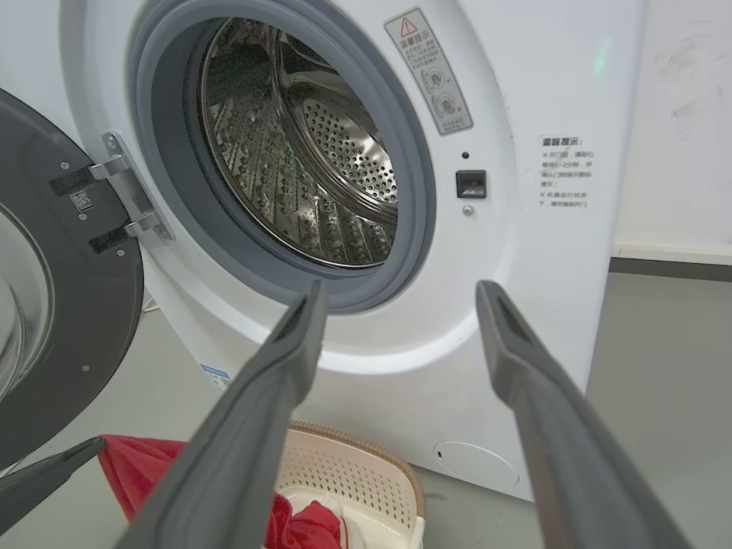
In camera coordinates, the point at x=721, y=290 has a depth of 28.2 inches.
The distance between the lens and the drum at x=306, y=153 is 30.9 inches.
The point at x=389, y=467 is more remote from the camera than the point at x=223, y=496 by 16.2 inches.
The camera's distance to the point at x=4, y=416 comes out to 17.3 inches.
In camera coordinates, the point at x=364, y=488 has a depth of 21.0 inches.
